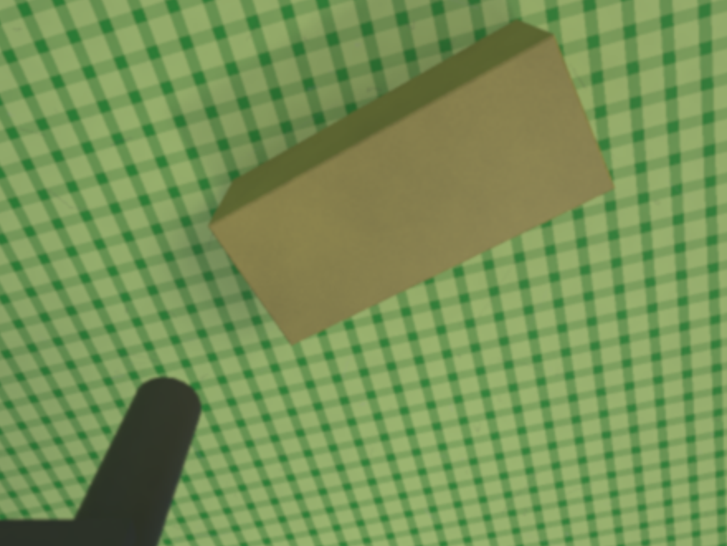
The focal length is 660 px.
Query: The surface at (189, 305) is how far from the camera?
A. 23.1 centimetres
B. 4.8 centimetres
C. 13.7 centimetres
D. 8.2 centimetres
Result: A
Query: Depth to the block at (413, 182), please.
A. 4.0 centimetres
B. 8.3 centimetres
C. 17.0 centimetres
Result: C
Query: Say whether the surface at (446, 191) sits closer to the lens than the surface at (37, 219) does.
A. No
B. Yes
Result: B
Query: How far is the surface at (514, 503) from me, looking through this camera?
A. 27.1 centimetres
B. 51.7 centimetres
Result: A
Query: Is the surface at (402, 258) more than 30 centimetres from where the picture was taken?
A. No
B. Yes
Result: A
